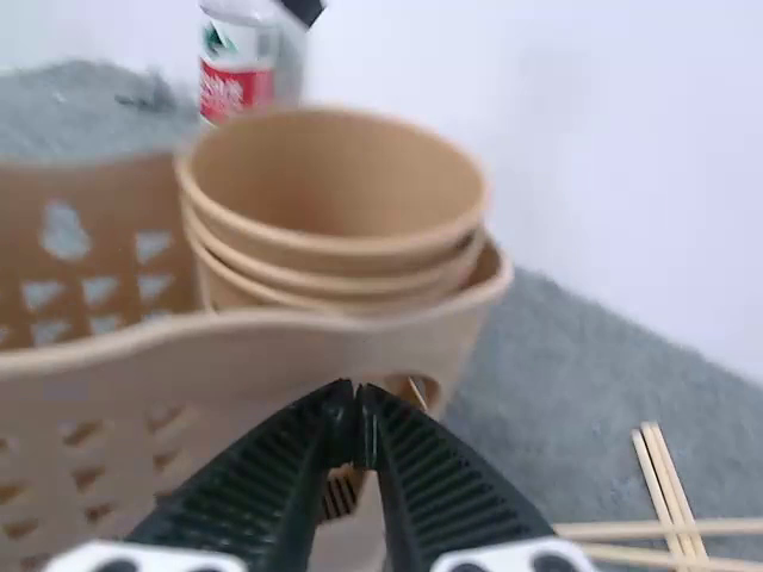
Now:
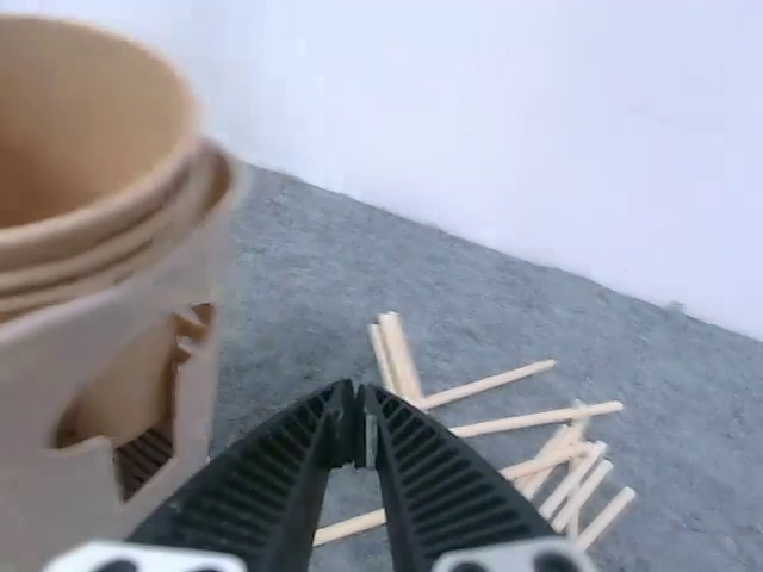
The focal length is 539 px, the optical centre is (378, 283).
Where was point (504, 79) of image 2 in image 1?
out of view
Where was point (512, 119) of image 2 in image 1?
out of view
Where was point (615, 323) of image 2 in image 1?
out of view
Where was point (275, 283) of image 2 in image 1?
[538, 370]
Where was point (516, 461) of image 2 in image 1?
out of view
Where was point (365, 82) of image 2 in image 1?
[650, 204]
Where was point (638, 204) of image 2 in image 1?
out of view
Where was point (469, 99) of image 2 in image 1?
[761, 231]
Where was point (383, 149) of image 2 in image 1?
[653, 266]
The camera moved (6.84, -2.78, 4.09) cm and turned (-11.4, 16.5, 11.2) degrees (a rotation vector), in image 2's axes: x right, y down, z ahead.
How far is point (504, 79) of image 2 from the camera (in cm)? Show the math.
Same point in image 1: out of view, so can't triangulate
Depth ~ 35.5 cm
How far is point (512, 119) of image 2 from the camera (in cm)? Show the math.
Same point in image 1: out of view, so can't triangulate
Depth ~ 37.2 cm
